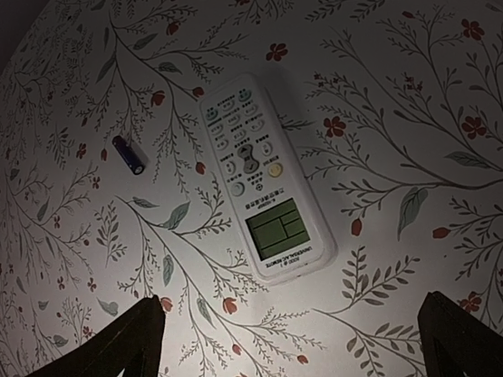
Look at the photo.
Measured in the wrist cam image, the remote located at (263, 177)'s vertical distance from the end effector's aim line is 0.3 centimetres up.
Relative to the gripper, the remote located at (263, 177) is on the left.
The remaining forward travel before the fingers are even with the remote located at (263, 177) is 9.3 centimetres.
